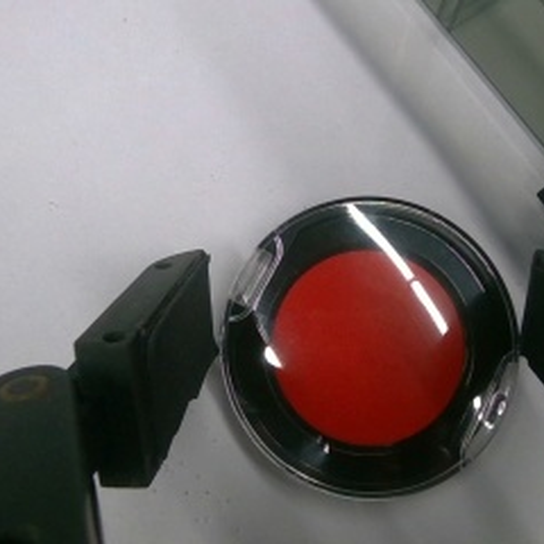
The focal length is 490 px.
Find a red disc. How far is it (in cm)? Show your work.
Position in the image: (366, 352)
Edge pixels: (282, 306), (455, 392)
Size in pixels = √((455 − 282)² + (392 − 306)²) = 193 px
Real size ≈ 4.0 cm
Depth = focal length × real size ÷ size in pixels = 490 × 4.0 ÷ 193 = 10.2 cm
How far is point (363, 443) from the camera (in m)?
0.100
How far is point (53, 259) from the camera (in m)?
0.110
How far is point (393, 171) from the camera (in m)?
0.116
